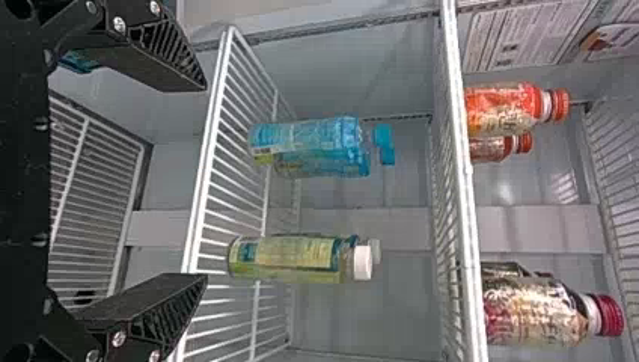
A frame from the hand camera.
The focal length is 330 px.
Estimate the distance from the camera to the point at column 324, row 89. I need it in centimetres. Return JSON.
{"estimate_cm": 60.3}
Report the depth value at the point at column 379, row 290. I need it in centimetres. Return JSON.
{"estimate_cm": 62.8}
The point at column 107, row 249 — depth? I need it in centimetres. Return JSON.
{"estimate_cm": 76.2}
